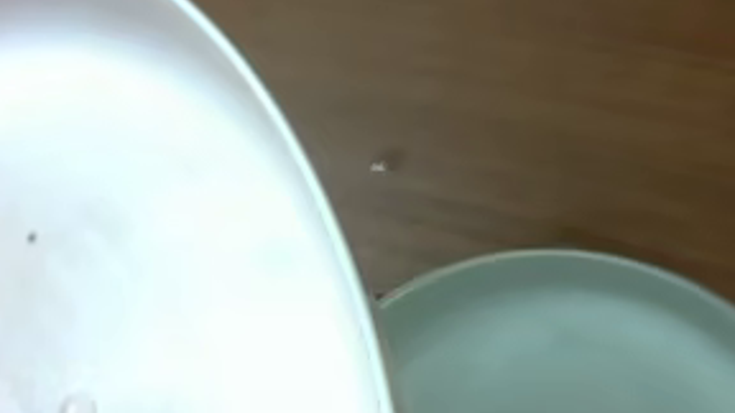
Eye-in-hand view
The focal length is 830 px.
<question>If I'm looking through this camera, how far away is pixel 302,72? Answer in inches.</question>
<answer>13.9 inches</answer>
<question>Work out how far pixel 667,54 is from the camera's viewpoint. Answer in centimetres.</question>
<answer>31.2 centimetres</answer>
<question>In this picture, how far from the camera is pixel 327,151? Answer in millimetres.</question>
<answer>335 millimetres</answer>
